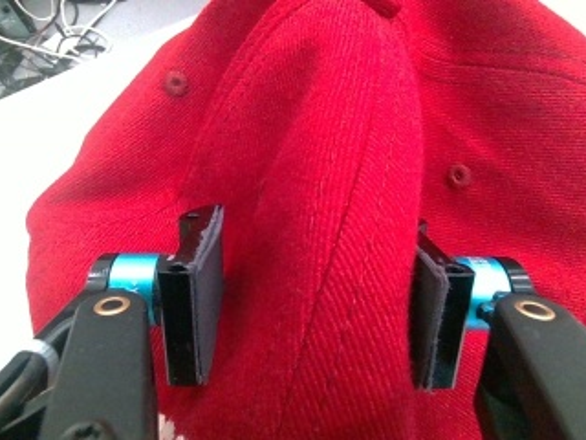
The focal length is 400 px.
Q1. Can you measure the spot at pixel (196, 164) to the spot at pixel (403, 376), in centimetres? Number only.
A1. 8.0

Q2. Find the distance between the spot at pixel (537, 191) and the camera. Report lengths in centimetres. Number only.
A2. 12.5

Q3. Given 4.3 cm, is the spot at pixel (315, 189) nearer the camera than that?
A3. Nope.

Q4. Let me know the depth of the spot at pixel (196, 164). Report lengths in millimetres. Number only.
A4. 118

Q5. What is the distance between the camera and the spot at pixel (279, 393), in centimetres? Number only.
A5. 7.0

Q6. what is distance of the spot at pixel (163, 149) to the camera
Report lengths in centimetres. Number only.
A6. 12.5

